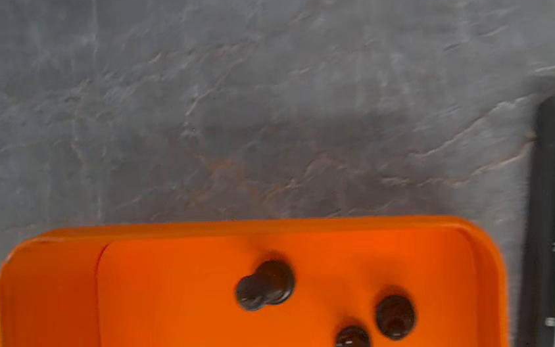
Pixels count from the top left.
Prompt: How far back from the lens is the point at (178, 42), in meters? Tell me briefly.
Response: In this image, the depth of the point at (178, 42) is roughly 0.240 meters.

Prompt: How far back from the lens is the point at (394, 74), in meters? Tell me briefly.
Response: In this image, the depth of the point at (394, 74) is roughly 0.213 meters.

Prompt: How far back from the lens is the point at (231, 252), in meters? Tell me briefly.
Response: In this image, the depth of the point at (231, 252) is roughly 0.220 meters.

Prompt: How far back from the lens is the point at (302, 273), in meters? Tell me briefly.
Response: In this image, the depth of the point at (302, 273) is roughly 0.210 meters.

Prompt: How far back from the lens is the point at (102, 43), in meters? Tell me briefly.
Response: In this image, the depth of the point at (102, 43) is roughly 0.249 meters.

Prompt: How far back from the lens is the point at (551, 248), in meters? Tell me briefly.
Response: In this image, the depth of the point at (551, 248) is roughly 0.171 meters.

